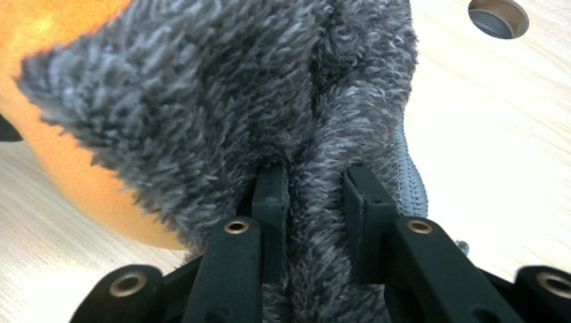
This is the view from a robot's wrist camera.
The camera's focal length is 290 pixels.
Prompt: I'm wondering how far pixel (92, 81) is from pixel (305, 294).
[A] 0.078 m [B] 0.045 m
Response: A

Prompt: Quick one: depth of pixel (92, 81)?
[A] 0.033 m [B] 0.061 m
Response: B

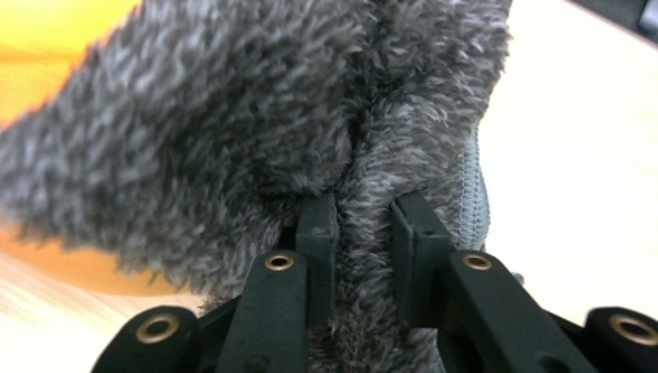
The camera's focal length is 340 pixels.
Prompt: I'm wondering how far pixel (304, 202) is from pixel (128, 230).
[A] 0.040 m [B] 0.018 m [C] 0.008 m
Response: A

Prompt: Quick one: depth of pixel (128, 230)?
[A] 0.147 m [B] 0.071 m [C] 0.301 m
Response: B

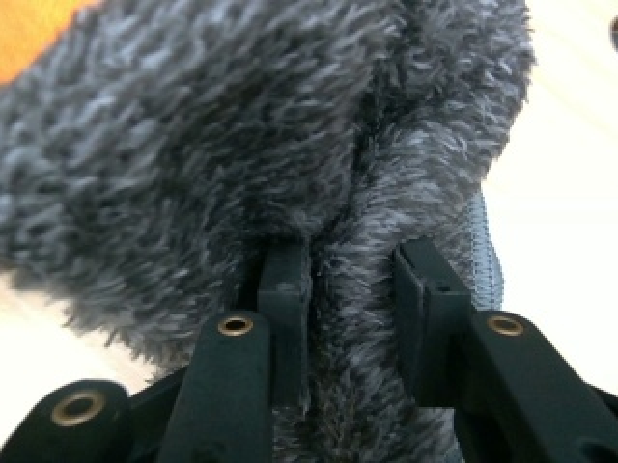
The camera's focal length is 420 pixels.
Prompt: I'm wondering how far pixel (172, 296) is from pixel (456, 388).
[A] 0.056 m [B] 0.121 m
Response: A

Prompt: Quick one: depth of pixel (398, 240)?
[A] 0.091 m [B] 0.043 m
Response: A

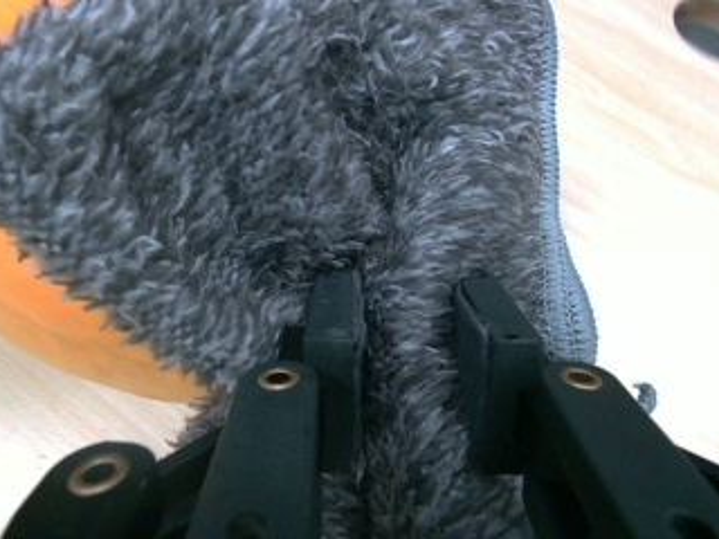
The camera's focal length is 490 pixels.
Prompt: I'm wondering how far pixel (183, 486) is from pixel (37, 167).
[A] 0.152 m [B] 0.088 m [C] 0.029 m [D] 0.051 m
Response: D

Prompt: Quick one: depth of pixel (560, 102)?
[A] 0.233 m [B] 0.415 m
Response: A

